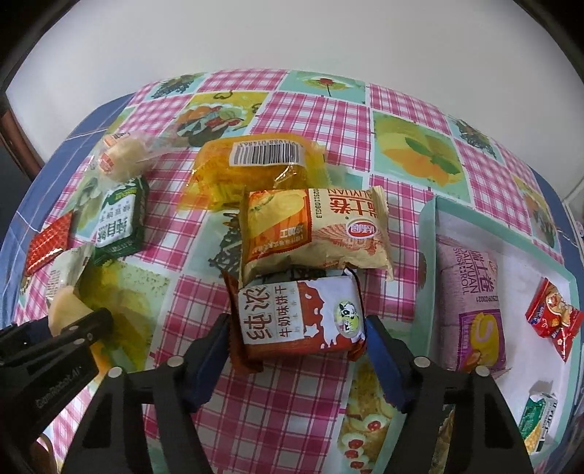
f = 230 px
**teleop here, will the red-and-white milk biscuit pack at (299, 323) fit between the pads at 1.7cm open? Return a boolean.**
False

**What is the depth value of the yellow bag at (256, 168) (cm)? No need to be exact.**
13cm

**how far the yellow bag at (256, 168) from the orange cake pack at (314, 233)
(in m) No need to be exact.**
0.06m

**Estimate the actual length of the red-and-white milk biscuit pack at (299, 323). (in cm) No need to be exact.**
6cm

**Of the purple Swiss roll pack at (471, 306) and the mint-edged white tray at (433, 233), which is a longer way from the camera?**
The mint-edged white tray

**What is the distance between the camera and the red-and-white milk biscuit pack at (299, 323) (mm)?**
107mm

